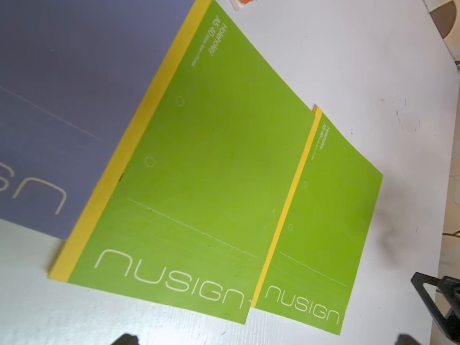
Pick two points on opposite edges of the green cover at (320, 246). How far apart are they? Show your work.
Actual size ≈ 21.5 cm
Edges: (297, 320), (353, 148)
Size in the image = √((353 − 297)² + (320 − 148)²) = 181 px
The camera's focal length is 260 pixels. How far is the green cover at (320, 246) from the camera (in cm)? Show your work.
Depth = focal length × actual size ÷ size in the image = 260 × 21.5 ÷ 181 = 30.9 cm
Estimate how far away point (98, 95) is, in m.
0.157
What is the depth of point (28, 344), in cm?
14.2
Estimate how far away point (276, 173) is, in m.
0.255
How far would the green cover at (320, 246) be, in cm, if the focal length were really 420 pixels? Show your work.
Depth = focal length × actual size ÷ size in the image = 420 × 21.5 ÷ 181 = 49.9 cm
